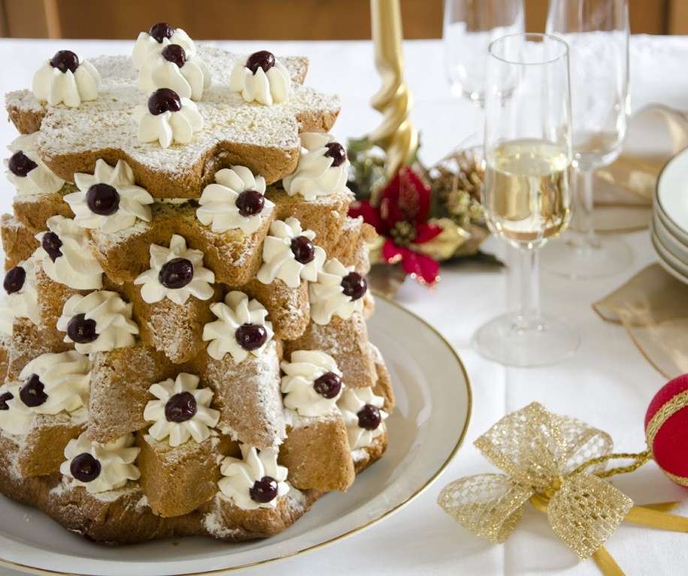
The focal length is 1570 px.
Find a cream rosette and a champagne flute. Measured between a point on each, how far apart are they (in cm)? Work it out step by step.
Cream rosette: pixel (109, 198), depth ≈ 74.6 cm
Champagne flute: pixel (528, 185), depth ≈ 91.5 cm
Offset in the image plane ≈ 22.0 cm
Depth offset = 91.5 - 74.6 = 16.9 cm
Total distance = √(offset in the image plane² + depth offset²) = √(22.0² + 16.9²) = 27.7 cm
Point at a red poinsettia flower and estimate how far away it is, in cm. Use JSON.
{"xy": [404, 223], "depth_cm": 103.4}
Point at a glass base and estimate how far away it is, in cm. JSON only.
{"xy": [526, 340], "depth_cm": 98.4}
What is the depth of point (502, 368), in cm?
96.0
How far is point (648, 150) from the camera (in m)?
1.107
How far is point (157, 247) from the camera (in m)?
0.769
